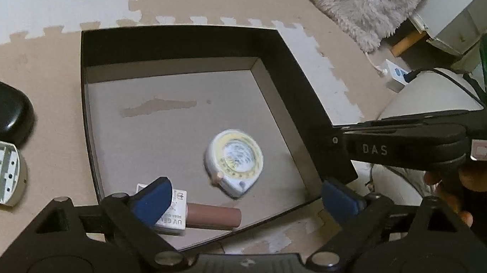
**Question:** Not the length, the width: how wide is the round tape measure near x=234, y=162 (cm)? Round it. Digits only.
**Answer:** 5

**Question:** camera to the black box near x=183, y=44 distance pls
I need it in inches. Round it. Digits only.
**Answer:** 10

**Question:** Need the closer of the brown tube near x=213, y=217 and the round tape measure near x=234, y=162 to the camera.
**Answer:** brown tube

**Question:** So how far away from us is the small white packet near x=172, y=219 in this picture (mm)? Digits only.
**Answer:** 178

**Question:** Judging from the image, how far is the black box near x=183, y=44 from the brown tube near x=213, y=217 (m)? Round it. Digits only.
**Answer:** 0.16

